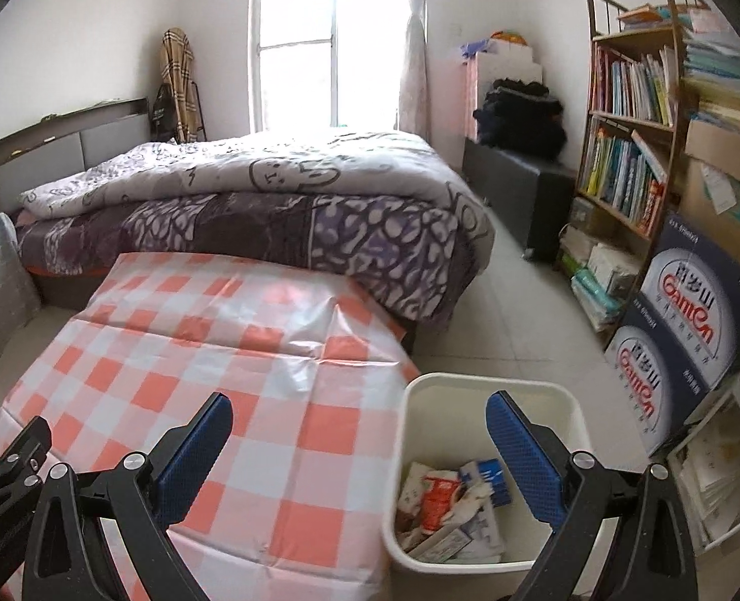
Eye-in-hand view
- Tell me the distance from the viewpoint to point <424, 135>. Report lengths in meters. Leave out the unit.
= 2.17
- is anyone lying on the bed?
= No, nobody's there.
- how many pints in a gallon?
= 8 pints
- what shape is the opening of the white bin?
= Square-ish with rounded corners
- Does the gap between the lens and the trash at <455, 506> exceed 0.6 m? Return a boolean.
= false
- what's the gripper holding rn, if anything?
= Nothing, the jaws are open and empty.
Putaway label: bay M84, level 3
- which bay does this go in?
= Bay M84
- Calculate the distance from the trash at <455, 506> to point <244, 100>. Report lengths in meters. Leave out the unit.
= 2.98
